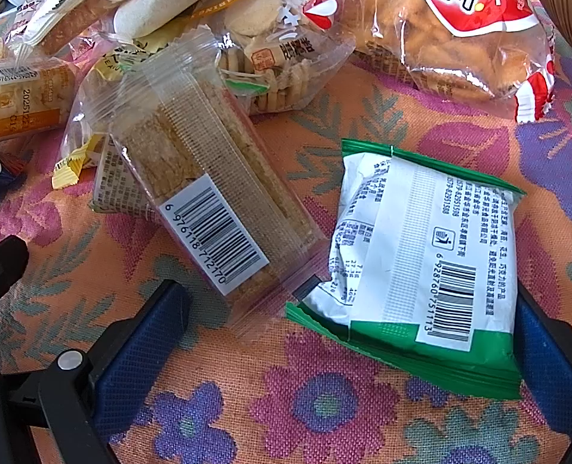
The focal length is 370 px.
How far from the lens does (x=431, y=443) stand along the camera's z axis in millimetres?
86

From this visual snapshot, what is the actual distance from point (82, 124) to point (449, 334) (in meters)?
0.154

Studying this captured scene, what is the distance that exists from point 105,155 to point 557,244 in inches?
6.33

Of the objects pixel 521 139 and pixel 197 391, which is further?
pixel 521 139

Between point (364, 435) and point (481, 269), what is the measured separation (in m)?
0.057

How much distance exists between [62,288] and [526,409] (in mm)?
164

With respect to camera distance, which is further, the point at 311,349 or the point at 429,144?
the point at 429,144

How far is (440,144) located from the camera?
0.441ft

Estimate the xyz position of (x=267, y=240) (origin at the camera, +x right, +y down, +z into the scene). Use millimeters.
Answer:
(-6, 3, 109)

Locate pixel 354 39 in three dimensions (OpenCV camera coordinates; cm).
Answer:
(2.5, -7.4, 12.7)

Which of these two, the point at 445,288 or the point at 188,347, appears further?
the point at 188,347

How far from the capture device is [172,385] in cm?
10.4

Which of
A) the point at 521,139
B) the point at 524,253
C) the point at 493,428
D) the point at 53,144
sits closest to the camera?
the point at 493,428

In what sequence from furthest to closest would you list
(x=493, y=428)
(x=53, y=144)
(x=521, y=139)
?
1. (x=53, y=144)
2. (x=521, y=139)
3. (x=493, y=428)

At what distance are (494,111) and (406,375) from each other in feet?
0.346

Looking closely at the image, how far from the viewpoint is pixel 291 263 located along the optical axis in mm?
111

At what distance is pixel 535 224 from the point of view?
112 millimetres

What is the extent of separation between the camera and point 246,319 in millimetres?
111

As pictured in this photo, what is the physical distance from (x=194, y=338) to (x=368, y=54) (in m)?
0.125

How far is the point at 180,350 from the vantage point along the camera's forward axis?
0.109 m

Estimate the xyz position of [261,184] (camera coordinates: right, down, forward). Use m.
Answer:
(-0.007, -0.014, 0.107)

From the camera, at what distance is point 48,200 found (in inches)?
5.75

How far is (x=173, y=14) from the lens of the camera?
4.58 inches
